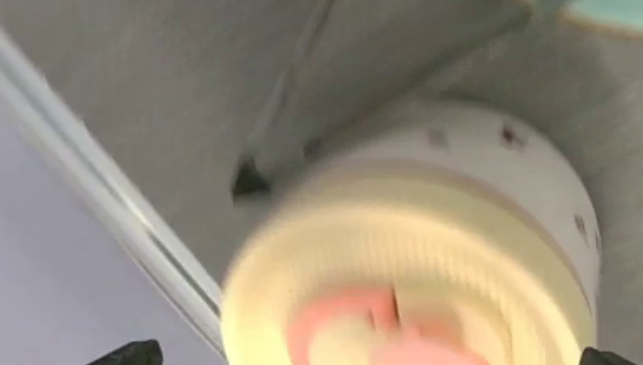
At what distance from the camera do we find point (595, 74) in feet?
0.788

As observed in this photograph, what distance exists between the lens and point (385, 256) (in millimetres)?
198

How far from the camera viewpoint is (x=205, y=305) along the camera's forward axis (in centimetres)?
38.3

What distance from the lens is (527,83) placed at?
25.0 centimetres

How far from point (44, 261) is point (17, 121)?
73 millimetres

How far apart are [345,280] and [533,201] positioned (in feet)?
0.198

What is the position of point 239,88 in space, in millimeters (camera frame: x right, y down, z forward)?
(-31, -36, 296)

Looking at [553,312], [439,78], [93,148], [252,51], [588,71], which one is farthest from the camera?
[93,148]

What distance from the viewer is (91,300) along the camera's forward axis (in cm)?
39.5

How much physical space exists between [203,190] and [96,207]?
101mm

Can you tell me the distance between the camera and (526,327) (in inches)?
7.57

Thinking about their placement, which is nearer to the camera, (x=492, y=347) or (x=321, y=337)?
(x=492, y=347)

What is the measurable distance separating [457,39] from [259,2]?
0.243 ft

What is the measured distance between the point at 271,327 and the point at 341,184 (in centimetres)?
5.3

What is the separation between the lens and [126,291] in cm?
41.3

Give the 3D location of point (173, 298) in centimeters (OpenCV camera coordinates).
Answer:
(-8.2, 6.5, 41.0)

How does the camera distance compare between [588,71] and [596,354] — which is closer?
[596,354]

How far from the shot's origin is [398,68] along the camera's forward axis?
0.266 metres

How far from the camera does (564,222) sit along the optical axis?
218mm

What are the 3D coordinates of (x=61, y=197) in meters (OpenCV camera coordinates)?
(-0.139, 0.009, 0.406)

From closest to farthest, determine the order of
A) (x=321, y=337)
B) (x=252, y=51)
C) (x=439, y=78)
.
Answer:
(x=321, y=337) < (x=439, y=78) < (x=252, y=51)

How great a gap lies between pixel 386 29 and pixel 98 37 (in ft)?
0.403

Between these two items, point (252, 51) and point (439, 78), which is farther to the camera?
point (252, 51)
